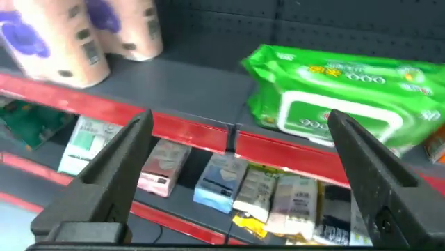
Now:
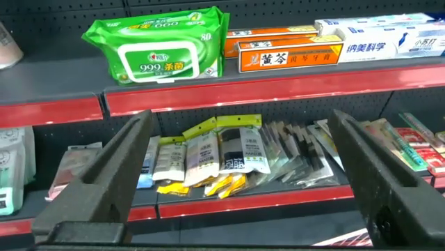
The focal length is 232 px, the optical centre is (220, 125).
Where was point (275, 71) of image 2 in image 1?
out of view
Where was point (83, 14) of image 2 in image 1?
[228, 18]
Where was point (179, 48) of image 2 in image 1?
[373, 118]
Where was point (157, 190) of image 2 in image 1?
[232, 219]
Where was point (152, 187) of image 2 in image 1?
[229, 213]
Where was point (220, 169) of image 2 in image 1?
[315, 232]
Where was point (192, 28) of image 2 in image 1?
[412, 97]
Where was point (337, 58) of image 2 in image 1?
out of view
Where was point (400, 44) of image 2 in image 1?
out of view
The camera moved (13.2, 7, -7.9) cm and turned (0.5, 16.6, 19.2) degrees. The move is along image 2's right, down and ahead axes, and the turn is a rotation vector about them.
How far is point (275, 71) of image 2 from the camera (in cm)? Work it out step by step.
Same point in image 1: out of view, so can't triangulate
Depth by eye ≈ 41.9 cm
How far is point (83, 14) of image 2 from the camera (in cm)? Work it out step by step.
Same point in image 1: (228, 18)
Lens distortion: small
With the camera's turn undone = (228, 18) rotated by (-0.5, -16.6, -19.2) degrees = (123, 30)
Shift in x = 123 − 83 = 40 px
Pixels from centre = 123 − 220 = -97 px
Depth = (focal length × move right − pixels from centre × move ahead) ÷ shift = (232 × 13.2 − (-97) × (-7.9)) ÷ 40 = (3062.4 − 766.3) ÷ 40 = 2296.1 ÷ 40 = 57.4 cm
